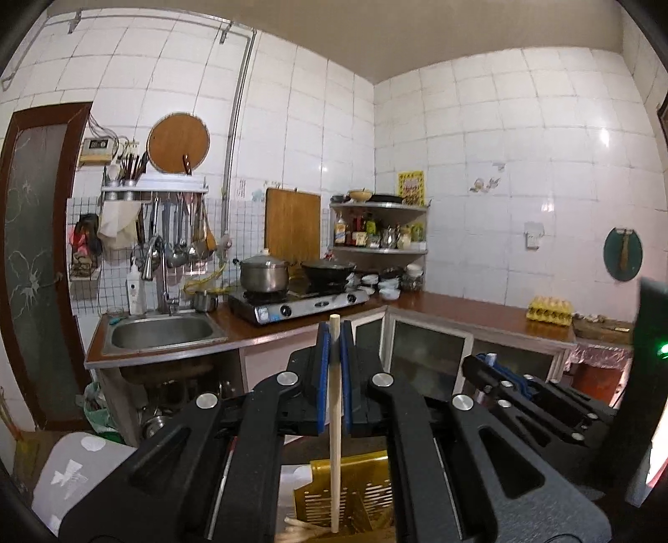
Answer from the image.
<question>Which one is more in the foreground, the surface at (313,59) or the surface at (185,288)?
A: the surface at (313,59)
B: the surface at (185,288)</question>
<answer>B: the surface at (185,288)</answer>
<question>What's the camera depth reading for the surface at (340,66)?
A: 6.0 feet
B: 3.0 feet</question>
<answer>A: 6.0 feet</answer>
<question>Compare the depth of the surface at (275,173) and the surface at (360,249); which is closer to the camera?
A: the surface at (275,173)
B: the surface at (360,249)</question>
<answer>A: the surface at (275,173)</answer>
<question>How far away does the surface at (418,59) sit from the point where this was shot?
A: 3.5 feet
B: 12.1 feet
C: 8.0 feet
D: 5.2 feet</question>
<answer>D: 5.2 feet</answer>
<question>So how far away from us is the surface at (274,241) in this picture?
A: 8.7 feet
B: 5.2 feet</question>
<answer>B: 5.2 feet</answer>
